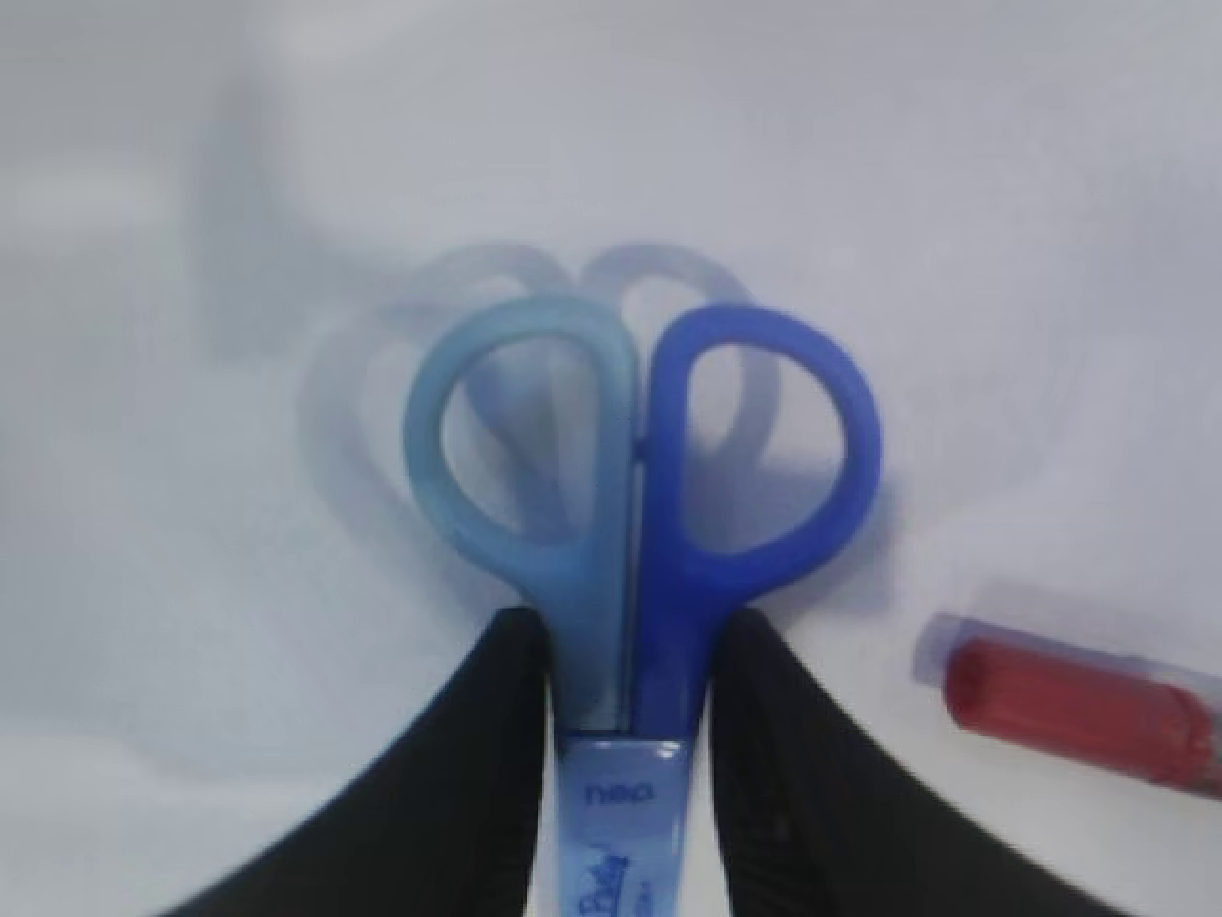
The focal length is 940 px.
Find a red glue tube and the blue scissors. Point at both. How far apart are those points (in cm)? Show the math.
Red glue tube: pixel (1100, 717), depth ≈ 12.5 cm
Blue scissors: pixel (631, 654), depth ≈ 11.7 cm
Gap in the image plane ≈ 6.3 cm
Depth gap = 12.5 - 11.7 = 0.8 cm
Distance = √(gap in the image plane² + depth gap²) = √(6.3² + 0.8²) = 6.4 cm
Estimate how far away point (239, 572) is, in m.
0.125
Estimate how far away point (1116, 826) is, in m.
0.144
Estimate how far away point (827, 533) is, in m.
0.118
